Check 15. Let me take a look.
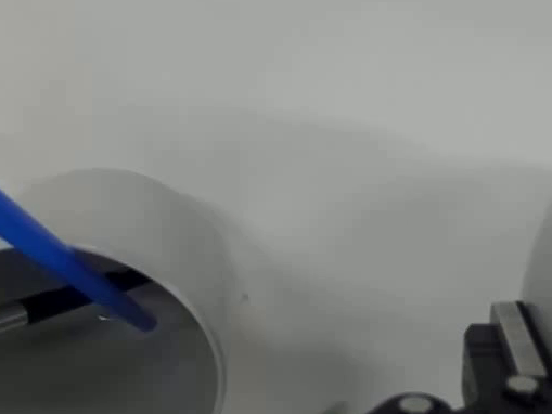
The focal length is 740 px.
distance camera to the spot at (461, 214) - 305 mm.
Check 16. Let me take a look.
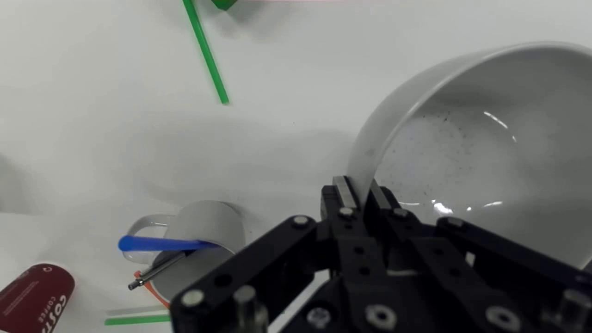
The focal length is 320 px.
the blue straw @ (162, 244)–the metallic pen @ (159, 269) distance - 112 mm.
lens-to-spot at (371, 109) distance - 356 mm.
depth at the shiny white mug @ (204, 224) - 314 mm.
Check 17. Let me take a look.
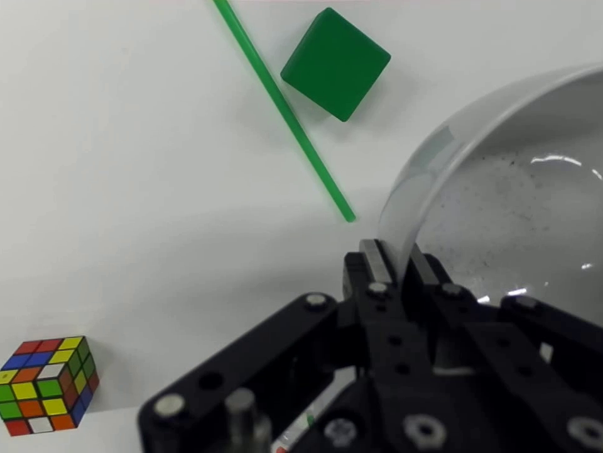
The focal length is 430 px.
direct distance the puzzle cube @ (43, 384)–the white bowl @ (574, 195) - 377 mm.
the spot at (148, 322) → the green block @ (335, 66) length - 264 mm.
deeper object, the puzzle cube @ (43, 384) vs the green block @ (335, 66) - The puzzle cube.
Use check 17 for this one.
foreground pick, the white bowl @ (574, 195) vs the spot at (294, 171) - The white bowl @ (574, 195).
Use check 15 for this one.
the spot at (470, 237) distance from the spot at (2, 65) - 190 mm.
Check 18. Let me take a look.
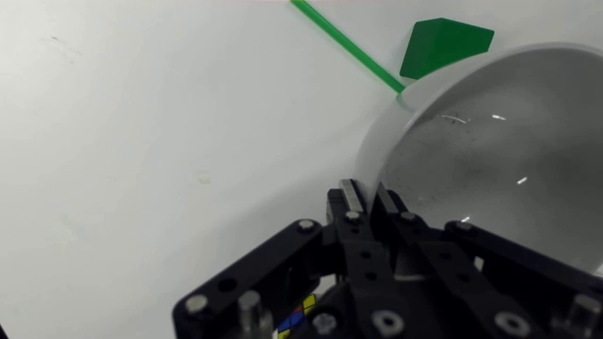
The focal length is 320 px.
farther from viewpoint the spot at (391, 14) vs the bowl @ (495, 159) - The spot at (391, 14).
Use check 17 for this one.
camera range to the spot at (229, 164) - 333 mm.
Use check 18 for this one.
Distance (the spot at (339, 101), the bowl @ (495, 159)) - 153 mm.
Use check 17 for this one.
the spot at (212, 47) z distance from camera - 301 mm.
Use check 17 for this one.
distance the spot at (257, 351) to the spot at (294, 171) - 250 mm.
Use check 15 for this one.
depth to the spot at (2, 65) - 291 mm.
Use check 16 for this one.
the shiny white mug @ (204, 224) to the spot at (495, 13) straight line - 367 mm.
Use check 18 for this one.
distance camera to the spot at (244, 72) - 308 mm.
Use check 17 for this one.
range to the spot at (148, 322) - 377 mm.
